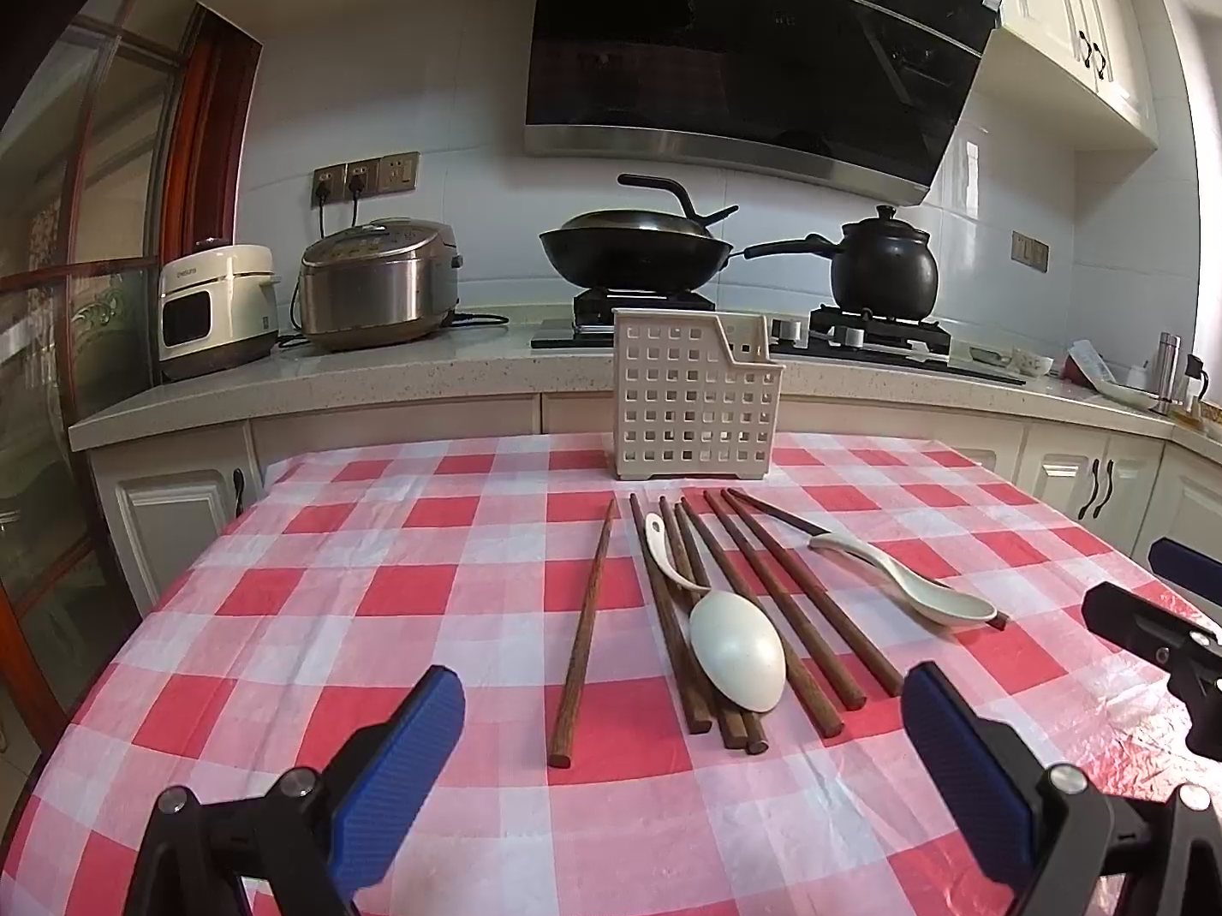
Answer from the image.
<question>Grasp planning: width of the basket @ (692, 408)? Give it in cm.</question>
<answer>It measures about 14.4 cm.</answer>
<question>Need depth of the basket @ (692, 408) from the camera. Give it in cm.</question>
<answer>Depth: 44.9 cm.</answer>
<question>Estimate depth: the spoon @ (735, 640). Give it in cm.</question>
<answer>Around 22.0 cm.</answer>
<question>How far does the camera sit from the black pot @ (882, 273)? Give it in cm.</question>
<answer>The depth is 81.6 cm.</answer>
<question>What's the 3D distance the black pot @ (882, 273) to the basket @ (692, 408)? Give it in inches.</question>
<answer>Around 24.0 in.</answer>
